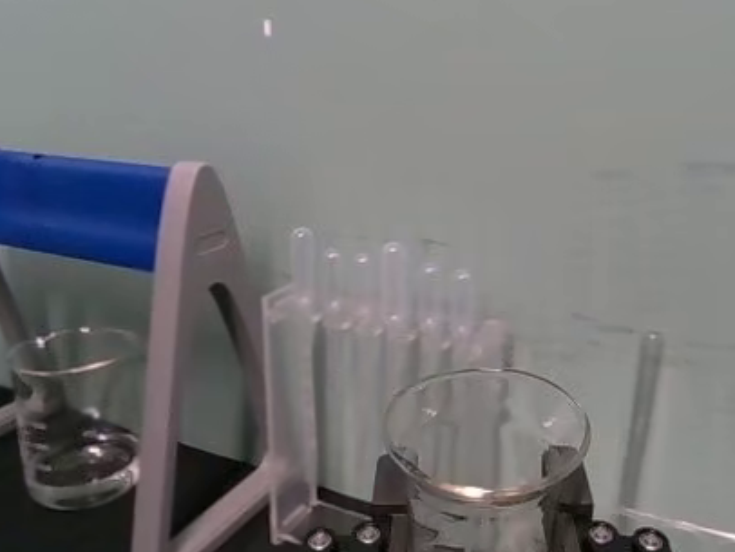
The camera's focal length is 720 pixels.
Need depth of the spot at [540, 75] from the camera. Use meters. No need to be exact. 0.42 metres
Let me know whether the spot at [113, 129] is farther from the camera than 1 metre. no
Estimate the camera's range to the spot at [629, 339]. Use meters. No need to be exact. 0.43 metres
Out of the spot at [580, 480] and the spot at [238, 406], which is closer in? the spot at [580, 480]
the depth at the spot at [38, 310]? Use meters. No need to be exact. 0.73 metres
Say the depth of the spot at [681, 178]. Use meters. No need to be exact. 0.39 metres
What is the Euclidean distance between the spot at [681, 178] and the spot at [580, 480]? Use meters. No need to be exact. 0.30 metres
